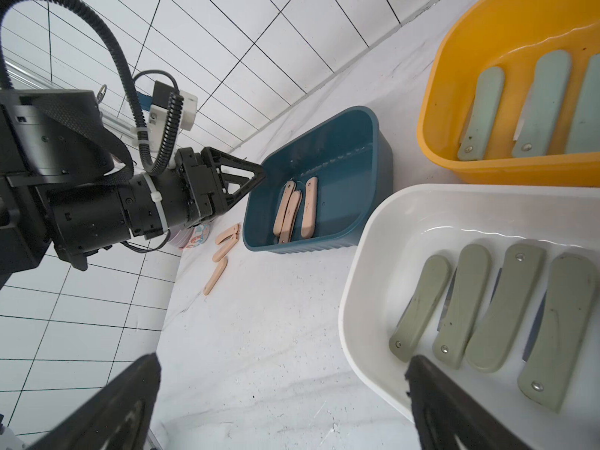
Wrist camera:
Query: the spot at pixel (14, 28) or the spot at pixel (253, 388) nearer to camera
Result: The spot at pixel (253, 388).
Query: Quick check: how far is the spot at pixel (14, 28) from the spot at pixel (420, 409)?
Result: ~35.8 in.
Query: The spot at pixel (513, 339) nearer to the lens than the spot at pixel (72, 379)?
Result: Yes.
Query: Distance from camera to the spot at pixel (256, 201) minus distance to the spot at pixel (15, 242): what is it?
Result: ~11.1 in.
Query: For this image, determine the depth of the spot at pixel (420, 409).
Result: ~3.5 in.
Query: what's the real distance the spot at pixel (253, 388) to the spot at pixel (15, 242)
Result: ~13.2 in.
